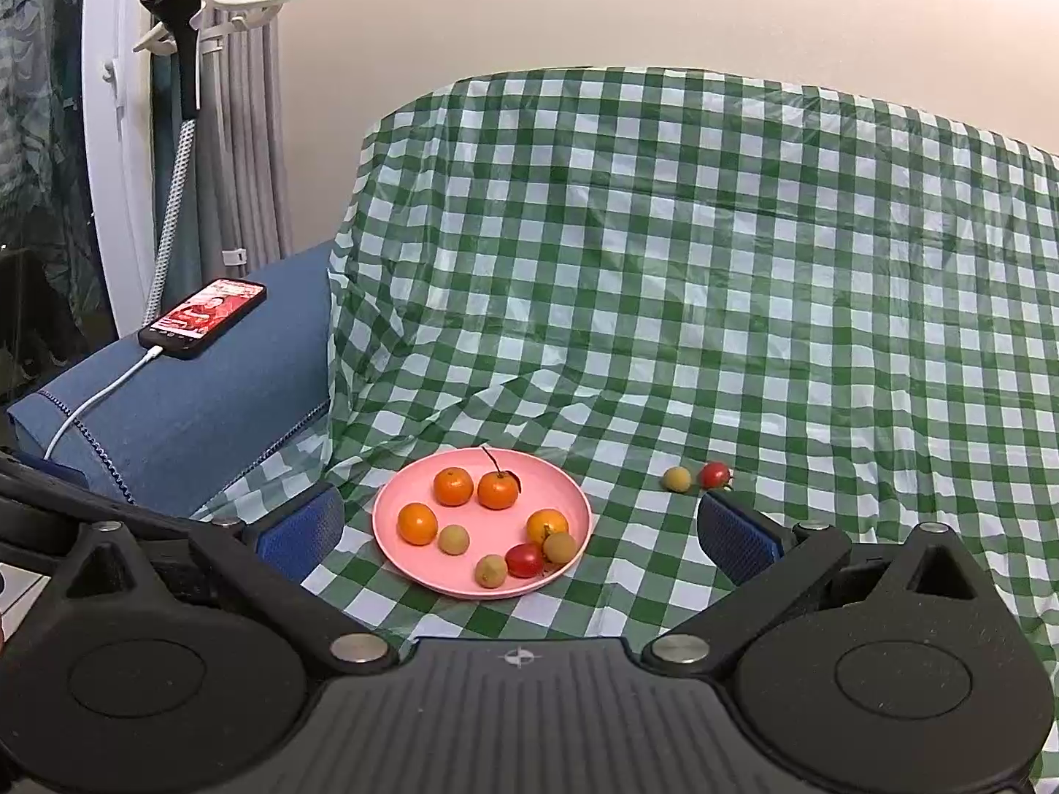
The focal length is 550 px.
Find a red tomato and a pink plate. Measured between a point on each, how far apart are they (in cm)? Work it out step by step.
Red tomato: at (525, 560), depth ≈ 42.8 cm
Pink plate: at (549, 487), depth ≈ 52.8 cm
Gap in the image plane ≈ 4.6 cm
Depth gap = 52.8 - 42.8 = 10.0 cm
Distance = √(gap in the image plane² + depth gap²) = √(4.6² + 10.0²) = 11.0 cm
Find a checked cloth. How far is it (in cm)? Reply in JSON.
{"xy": [618, 276], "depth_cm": 74.6}
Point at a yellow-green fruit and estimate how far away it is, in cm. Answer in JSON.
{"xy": [674, 480], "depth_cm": 54.0}
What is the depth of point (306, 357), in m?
0.568
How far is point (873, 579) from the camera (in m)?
0.071
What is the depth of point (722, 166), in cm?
70.6
